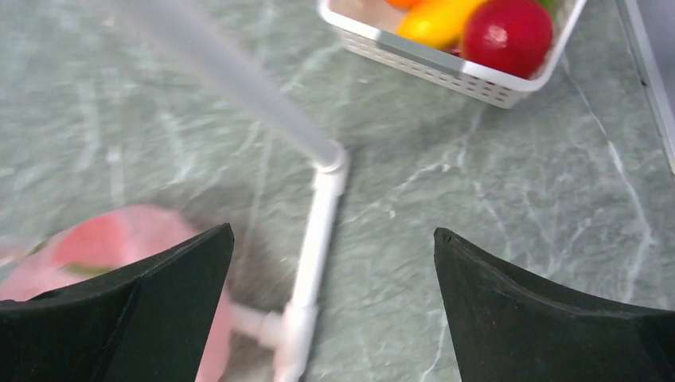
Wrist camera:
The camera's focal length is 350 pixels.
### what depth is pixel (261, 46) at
around 424 mm

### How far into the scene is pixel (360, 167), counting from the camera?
around 381 mm

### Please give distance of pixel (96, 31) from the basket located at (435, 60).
around 479 mm

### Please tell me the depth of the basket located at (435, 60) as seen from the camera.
around 293 mm

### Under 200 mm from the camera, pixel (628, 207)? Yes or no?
no

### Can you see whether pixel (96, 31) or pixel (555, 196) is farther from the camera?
pixel (96, 31)

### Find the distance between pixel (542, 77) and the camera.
around 274 mm

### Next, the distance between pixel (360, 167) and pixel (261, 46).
around 198 mm

